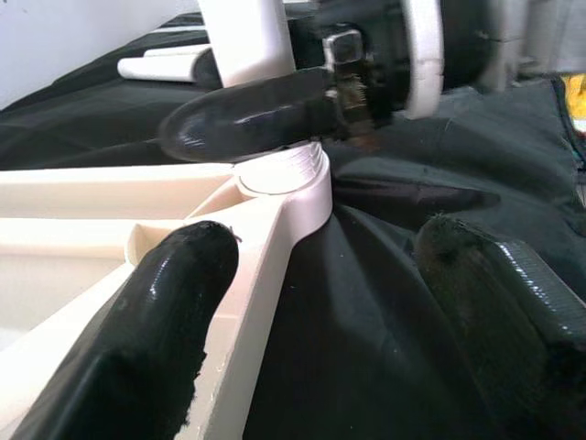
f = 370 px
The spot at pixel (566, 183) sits 0.239 metres from the camera.
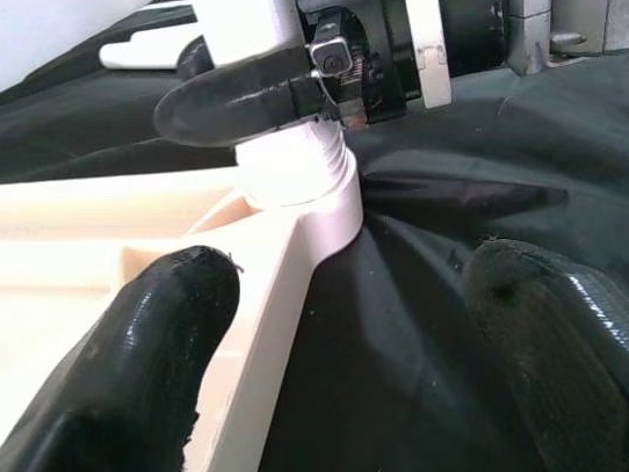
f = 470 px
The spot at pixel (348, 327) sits 0.198 metres from the camera.
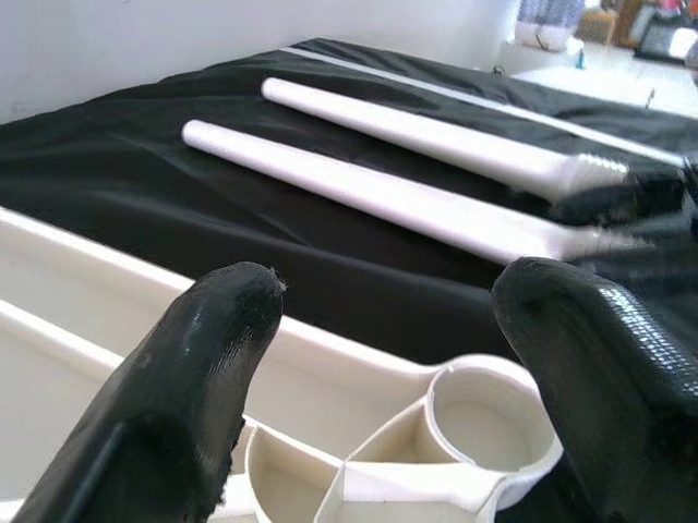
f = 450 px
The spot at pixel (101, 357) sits 0.217 metres from the camera.
